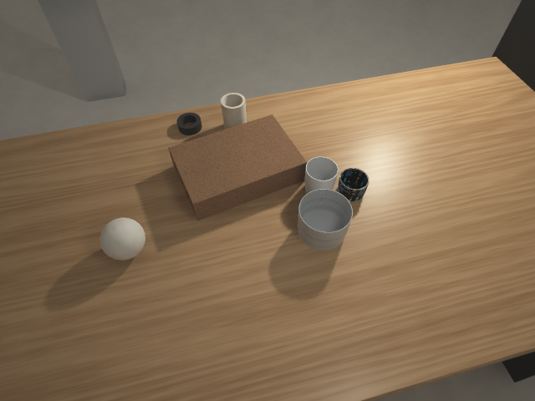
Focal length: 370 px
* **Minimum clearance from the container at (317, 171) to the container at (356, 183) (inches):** 0.2
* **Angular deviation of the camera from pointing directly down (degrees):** 37
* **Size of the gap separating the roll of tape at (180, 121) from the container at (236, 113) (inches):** 1.9
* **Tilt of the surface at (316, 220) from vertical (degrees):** 90
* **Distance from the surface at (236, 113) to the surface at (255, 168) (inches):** 5.6
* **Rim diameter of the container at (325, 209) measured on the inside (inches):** 3.2
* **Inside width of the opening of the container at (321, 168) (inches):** 2.1
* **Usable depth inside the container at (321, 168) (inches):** 2.1
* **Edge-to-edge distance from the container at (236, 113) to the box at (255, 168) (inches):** 0.9
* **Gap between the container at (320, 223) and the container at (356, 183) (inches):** 1.4
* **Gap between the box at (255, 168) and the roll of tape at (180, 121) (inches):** 2.6
